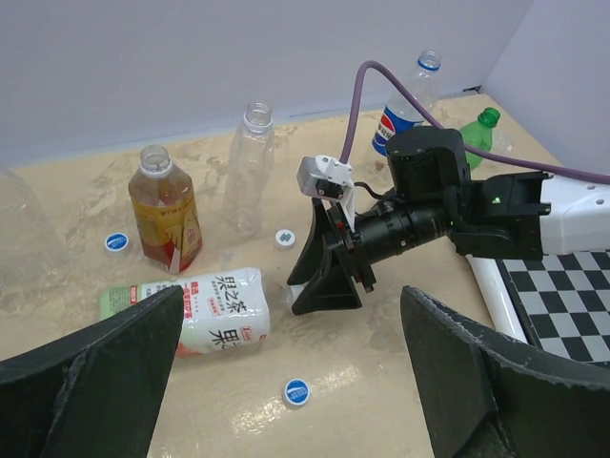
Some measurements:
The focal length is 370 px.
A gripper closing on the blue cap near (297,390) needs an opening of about three centimetres.
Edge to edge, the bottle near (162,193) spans six centimetres.
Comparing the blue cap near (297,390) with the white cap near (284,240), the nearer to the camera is the blue cap.
